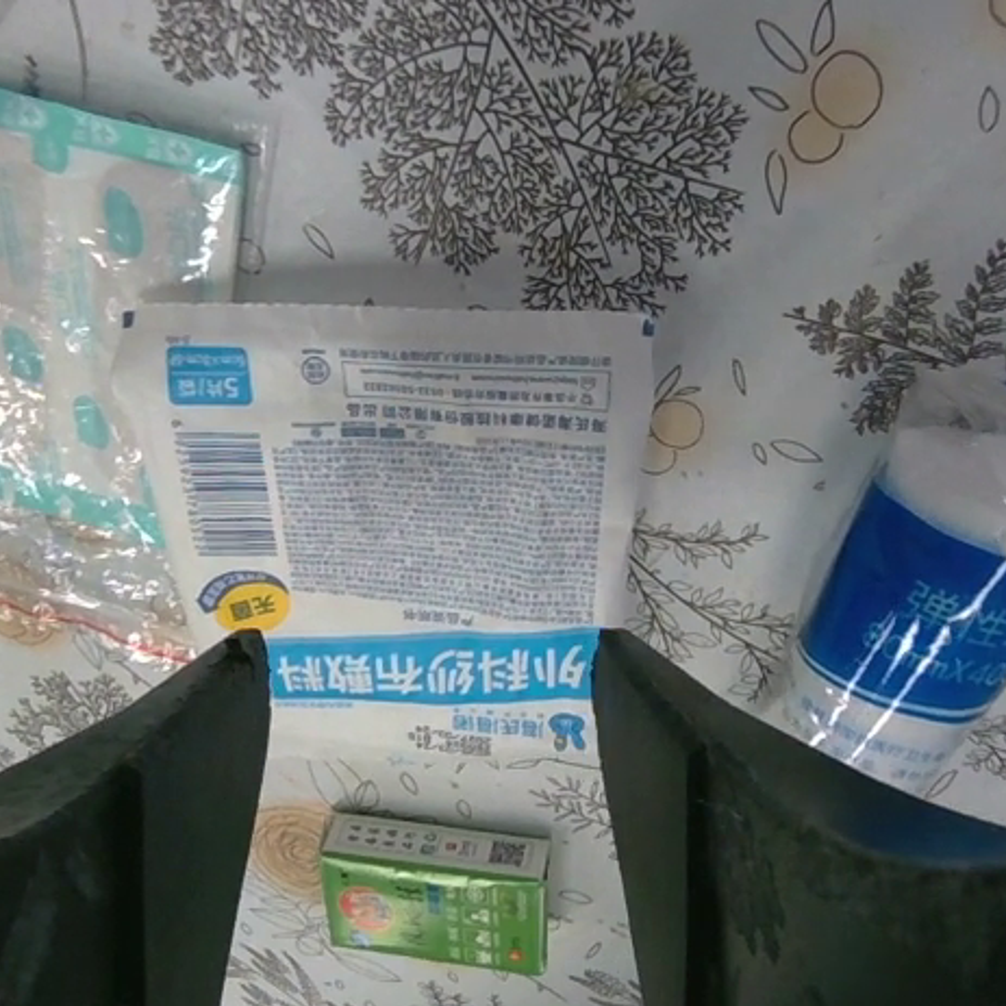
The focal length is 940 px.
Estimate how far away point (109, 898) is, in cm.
7.8
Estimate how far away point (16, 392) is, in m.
0.201
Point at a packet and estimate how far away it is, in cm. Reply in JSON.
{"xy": [390, 461], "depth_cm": 17.4}
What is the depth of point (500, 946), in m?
0.237
